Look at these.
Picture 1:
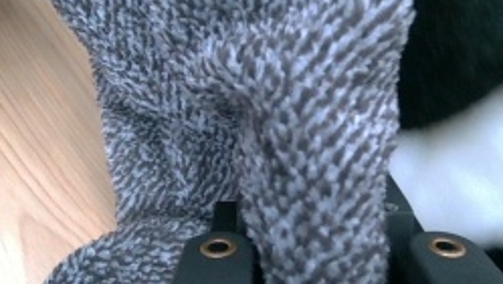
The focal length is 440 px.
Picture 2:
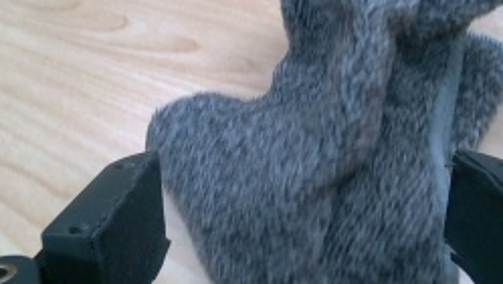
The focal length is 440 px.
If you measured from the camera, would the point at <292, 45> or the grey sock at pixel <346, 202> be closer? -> Looks like the grey sock at pixel <346, 202>.
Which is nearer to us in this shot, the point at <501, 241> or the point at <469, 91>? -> That's the point at <501, 241>.
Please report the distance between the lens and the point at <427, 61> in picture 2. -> Around 0.147 m.
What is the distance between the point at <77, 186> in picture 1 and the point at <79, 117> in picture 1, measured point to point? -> My estimate is 0.031 m.
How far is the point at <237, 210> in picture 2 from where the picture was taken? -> The camera is 0.129 m from the point at <237, 210> in picture 2.
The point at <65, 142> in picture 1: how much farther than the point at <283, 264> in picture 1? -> Around 0.120 m, I think.
